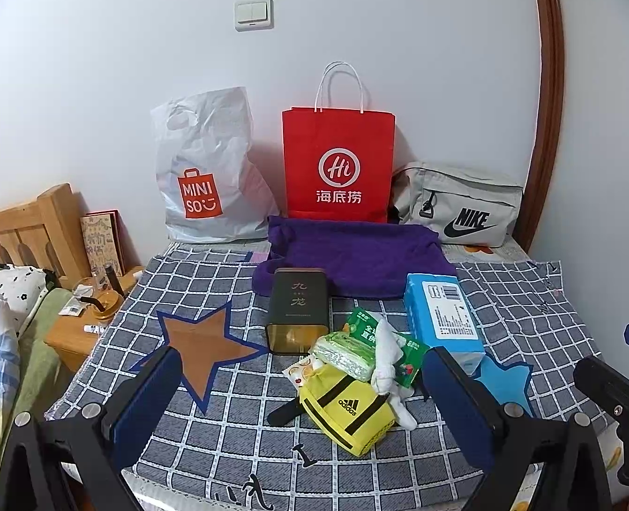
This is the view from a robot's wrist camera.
Query: The grey Nike bag — depth?
Result: 588mm
Query: which is nearer, the point at (348, 48) or the blue tissue pack
Result: the blue tissue pack
Query: Find a purple cloth and give the pixel.
Result: (355, 254)
